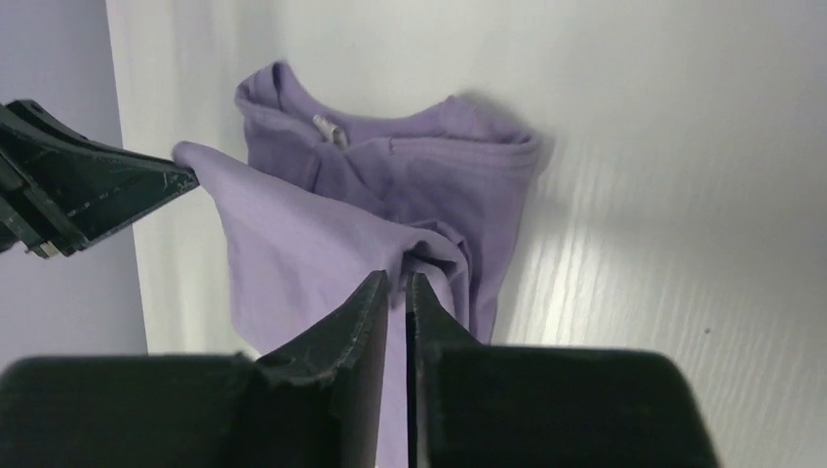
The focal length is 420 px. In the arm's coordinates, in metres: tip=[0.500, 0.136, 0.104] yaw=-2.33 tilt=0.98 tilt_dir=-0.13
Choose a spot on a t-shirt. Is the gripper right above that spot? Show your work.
T-shirt: pixel (332, 218)
Going straight down, the gripper lands at: (503, 250)
Offset right in the picture ≈ -0.075 m
Offset up in the picture ≈ 0.015 m
Picture right, in the arm's axes = (cos(yaw), sin(yaw)) = (cos(-2.33), sin(-2.33)) = (-0.688, -0.725)
Picture up, in the arm's axes = (-sin(yaw), cos(yaw)) = (0.725, -0.688)
Move = offset right * picture right + offset up * picture up = -0.075 * (-0.688, -0.725) + 0.015 * (0.725, -0.688) = (0.062, 0.044) m
Goal = tip + move = (0.500, 0.136) + (0.062, 0.044) = (0.562, 0.180) m
Length of the move = sqrt(0.062^2 + 0.044^2) = 0.076 m
Lined up (within 0.02 m)? 0.076 >= 0.02, so no
